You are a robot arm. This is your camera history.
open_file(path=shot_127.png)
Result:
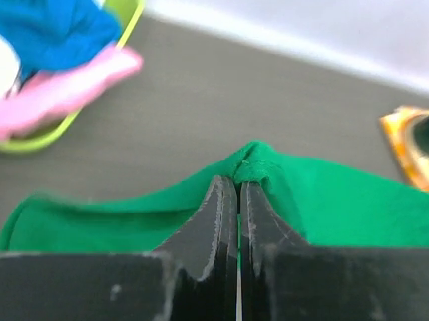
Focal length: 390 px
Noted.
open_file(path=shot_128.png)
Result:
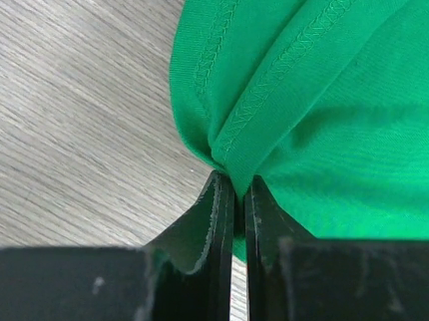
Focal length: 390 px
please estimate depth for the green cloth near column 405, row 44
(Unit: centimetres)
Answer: 14 centimetres
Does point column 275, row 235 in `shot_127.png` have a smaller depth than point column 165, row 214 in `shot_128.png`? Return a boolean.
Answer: true
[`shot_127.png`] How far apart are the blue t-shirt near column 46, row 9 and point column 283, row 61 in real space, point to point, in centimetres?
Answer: 45 centimetres
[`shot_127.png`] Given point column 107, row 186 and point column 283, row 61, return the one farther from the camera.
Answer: point column 283, row 61
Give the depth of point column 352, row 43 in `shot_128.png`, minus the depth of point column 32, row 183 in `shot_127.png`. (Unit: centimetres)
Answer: -42 centimetres
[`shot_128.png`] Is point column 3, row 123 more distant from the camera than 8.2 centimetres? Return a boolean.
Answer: true
